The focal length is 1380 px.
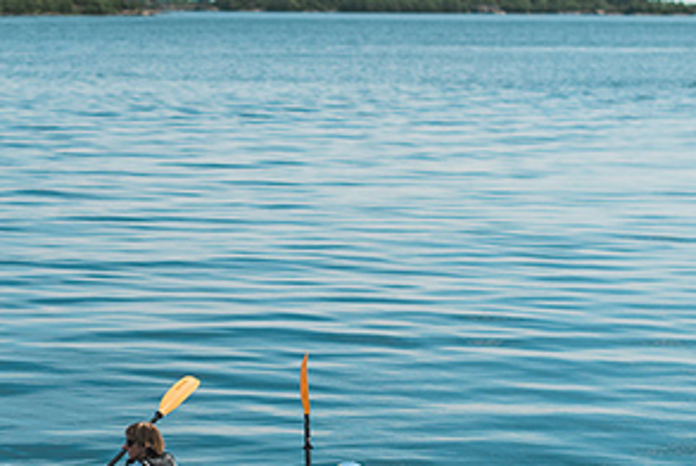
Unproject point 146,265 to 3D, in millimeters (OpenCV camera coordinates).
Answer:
(-3198, 505, 21707)

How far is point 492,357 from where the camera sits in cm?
1673

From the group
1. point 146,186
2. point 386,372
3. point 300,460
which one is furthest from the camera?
point 146,186

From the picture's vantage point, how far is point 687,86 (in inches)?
2888

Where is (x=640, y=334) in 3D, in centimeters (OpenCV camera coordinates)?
(374, 130, 1804)

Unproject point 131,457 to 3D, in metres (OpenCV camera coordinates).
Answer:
(-1.71, 1.78, 10.78)

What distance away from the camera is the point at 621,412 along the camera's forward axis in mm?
14641

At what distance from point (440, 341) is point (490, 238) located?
790 cm

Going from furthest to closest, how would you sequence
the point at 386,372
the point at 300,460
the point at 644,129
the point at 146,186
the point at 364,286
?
the point at 644,129 > the point at 146,186 > the point at 364,286 > the point at 386,372 > the point at 300,460

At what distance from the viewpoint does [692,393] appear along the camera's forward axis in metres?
15.5

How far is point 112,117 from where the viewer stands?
49.6 m

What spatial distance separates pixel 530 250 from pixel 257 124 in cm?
2456

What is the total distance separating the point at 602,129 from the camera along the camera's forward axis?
157 feet

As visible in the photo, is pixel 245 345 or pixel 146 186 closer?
pixel 245 345

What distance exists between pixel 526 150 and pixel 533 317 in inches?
867

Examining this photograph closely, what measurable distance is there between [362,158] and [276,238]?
43.7 feet

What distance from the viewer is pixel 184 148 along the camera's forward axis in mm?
39234

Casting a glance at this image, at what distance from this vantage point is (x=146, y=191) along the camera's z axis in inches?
1185

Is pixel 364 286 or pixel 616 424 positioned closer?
pixel 616 424

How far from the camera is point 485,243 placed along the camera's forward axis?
24.6 metres

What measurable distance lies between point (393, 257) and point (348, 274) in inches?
67.0

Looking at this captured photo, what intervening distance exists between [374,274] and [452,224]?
529 centimetres
